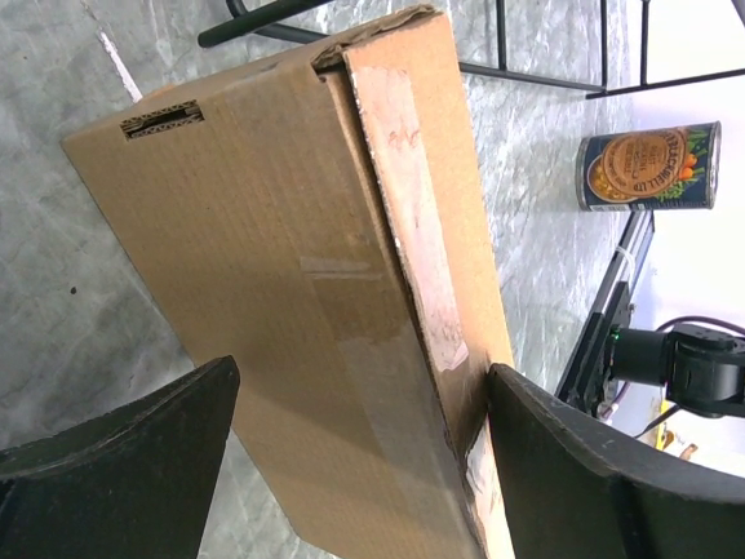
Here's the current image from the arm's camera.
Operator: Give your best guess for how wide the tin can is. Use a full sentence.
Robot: A grasp on the tin can requires a jaw opening of about 6.8cm.
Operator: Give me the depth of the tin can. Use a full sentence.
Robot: The tin can sits 43.1cm from the camera.
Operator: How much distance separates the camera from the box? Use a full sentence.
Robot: The box has a depth from the camera of 10.6cm.
